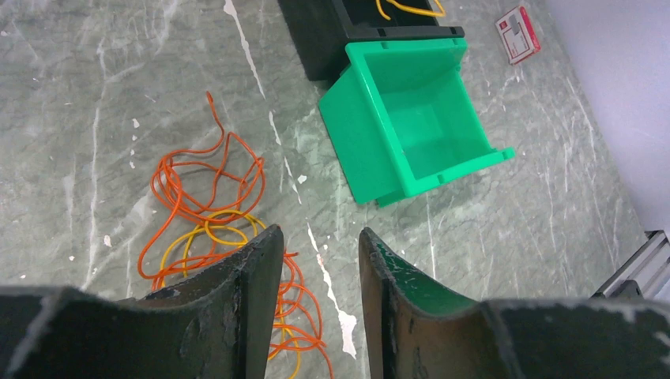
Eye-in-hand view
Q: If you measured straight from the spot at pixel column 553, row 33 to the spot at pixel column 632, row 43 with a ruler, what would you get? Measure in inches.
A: Close to 5.0 inches.
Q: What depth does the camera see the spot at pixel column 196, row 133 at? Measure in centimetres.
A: Looks like 25.5 centimetres.
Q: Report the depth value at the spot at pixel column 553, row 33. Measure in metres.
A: About 0.600 metres.
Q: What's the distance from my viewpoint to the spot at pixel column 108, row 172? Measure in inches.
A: Maybe 8.7 inches.
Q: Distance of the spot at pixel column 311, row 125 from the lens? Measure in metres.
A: About 0.306 metres from the camera.
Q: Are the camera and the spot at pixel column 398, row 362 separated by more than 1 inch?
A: yep
